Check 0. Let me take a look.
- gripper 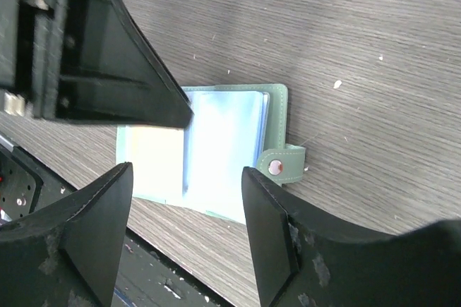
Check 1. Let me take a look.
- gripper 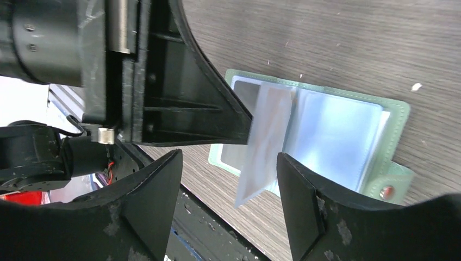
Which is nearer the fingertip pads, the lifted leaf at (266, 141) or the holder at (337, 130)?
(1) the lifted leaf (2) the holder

1

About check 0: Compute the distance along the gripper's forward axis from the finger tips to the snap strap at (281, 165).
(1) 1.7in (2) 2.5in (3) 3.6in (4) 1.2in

4

